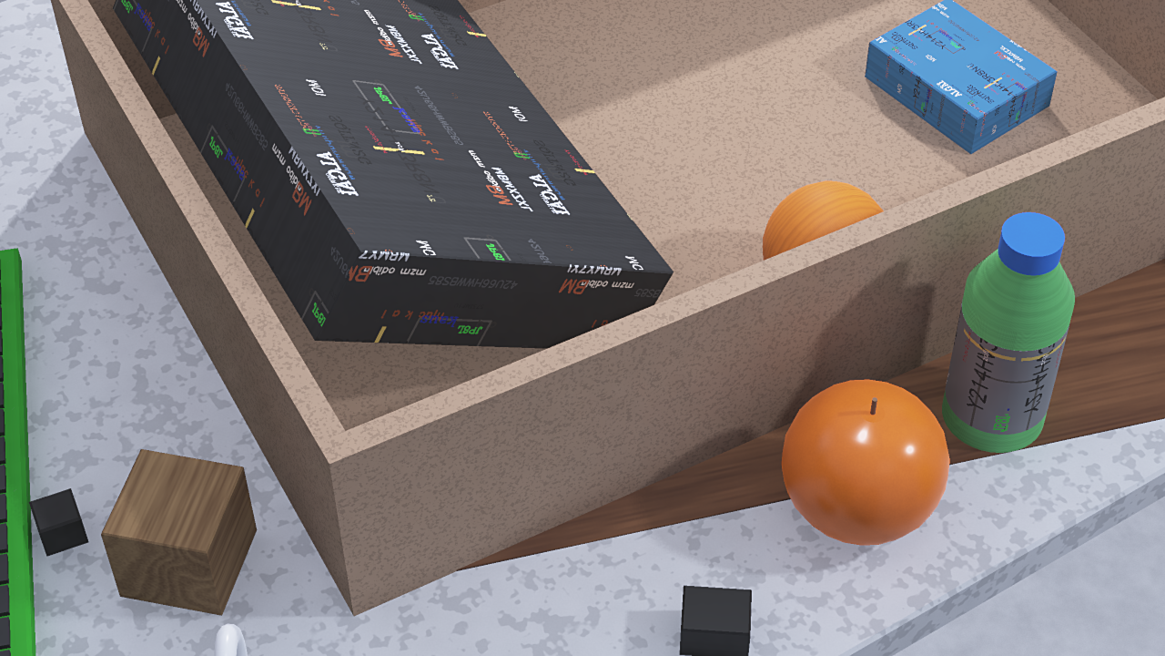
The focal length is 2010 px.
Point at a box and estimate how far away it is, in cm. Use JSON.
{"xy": [960, 75], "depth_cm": 120.4}
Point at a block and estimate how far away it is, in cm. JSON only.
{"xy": [180, 531], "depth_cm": 95.5}
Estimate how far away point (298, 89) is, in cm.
103.8
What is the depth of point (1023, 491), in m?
1.034
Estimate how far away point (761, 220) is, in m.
1.164
